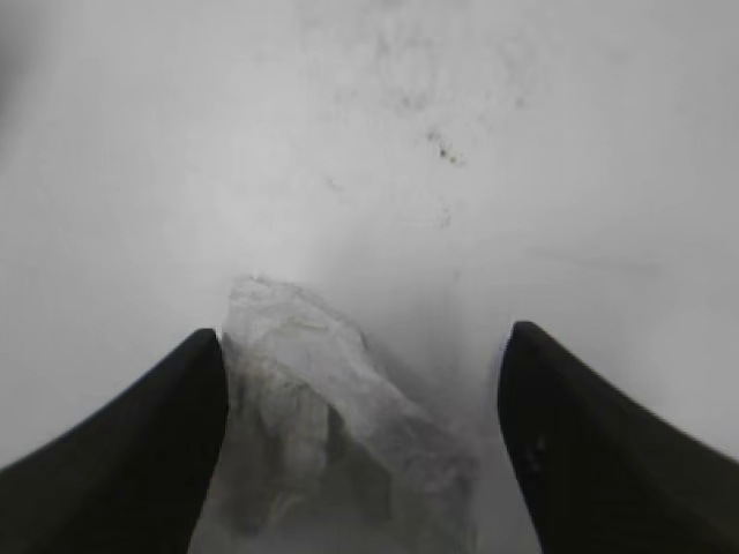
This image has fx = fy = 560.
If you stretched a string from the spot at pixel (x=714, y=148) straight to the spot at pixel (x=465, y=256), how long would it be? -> 6 cm or so.
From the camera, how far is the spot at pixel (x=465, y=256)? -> 13 cm.
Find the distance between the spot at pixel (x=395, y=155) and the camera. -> Around 13 cm.
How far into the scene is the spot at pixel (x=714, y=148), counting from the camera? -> About 13 cm from the camera.
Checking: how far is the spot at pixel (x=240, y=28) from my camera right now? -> It's about 13 cm away.
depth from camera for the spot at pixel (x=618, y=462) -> 7 cm or so.
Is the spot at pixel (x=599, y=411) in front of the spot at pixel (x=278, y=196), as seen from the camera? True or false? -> true
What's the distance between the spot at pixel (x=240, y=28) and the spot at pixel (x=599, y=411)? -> I'd say 11 cm.
